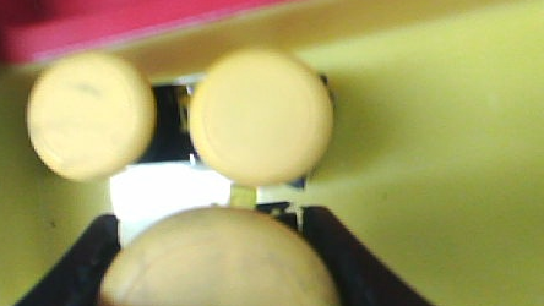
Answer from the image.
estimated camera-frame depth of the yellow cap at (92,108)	17.3 cm
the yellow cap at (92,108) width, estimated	3.8 cm
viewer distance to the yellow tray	21.8 cm
